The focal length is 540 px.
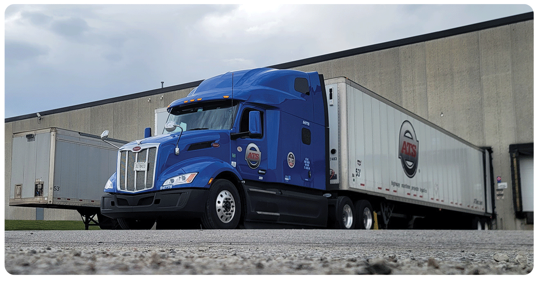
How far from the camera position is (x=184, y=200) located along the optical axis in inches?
350

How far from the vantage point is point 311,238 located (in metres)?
6.58

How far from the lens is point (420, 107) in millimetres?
24156

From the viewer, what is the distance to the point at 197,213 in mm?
8820

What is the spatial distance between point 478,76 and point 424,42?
2.78 m

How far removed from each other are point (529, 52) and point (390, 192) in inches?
452

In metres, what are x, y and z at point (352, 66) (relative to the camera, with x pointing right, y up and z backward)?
(3.87, 3.55, -25.39)

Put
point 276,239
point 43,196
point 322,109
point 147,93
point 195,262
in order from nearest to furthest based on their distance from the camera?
point 195,262
point 276,239
point 322,109
point 43,196
point 147,93

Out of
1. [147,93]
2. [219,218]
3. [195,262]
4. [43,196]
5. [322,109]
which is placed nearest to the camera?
[195,262]

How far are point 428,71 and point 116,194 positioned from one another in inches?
689

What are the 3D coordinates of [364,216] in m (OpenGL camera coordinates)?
(2.29, -1.82, -13.11)

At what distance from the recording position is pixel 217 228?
905 centimetres

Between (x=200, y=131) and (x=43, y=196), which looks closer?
(x=200, y=131)

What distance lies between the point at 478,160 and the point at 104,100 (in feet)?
62.8

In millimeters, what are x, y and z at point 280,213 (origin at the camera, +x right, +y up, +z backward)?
(201, -1415, -10641)

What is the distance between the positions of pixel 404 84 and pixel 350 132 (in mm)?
13044

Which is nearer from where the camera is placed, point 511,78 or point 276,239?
point 276,239

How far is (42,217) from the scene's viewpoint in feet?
77.7

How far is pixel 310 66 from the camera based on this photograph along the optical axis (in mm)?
26641

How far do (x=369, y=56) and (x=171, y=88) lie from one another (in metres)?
10.5

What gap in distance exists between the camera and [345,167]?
1207cm

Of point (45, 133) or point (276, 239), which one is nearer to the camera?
point (276, 239)

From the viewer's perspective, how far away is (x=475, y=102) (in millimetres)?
22906
